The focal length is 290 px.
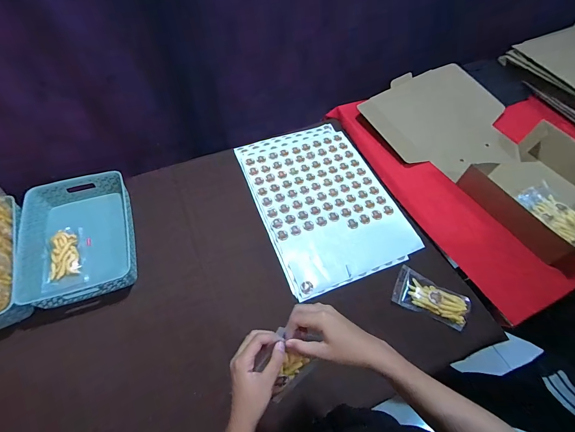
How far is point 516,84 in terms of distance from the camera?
1093mm

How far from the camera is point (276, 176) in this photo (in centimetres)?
88.4

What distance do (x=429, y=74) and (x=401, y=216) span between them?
1.740 ft

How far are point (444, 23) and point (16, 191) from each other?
1331mm

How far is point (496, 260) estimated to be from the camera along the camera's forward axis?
30.52 inches

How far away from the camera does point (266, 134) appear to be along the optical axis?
0.957m

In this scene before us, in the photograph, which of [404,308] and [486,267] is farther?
[486,267]

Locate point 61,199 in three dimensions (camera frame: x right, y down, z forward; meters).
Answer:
(-0.597, -0.044, 0.776)

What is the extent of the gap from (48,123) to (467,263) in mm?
1125

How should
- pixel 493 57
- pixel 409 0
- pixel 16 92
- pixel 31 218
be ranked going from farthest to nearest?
pixel 493 57 → pixel 409 0 → pixel 31 218 → pixel 16 92

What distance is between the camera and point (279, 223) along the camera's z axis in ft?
2.630

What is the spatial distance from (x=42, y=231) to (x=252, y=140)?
24.49 inches

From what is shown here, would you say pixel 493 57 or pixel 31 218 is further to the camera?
pixel 493 57

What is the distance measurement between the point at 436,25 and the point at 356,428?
116.6cm

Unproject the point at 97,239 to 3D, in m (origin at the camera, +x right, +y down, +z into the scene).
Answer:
(-0.479, 0.059, 0.737)

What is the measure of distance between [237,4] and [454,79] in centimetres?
73.3

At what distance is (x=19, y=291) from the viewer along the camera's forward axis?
619mm

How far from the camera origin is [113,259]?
72.8cm

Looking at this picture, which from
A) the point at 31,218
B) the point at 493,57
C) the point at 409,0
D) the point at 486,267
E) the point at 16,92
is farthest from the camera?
the point at 493,57

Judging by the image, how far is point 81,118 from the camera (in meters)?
0.688

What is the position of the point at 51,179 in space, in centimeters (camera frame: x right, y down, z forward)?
(-59.8, -9.3, 74.4)

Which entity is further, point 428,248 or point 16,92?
point 428,248

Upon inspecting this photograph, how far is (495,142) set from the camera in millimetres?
940
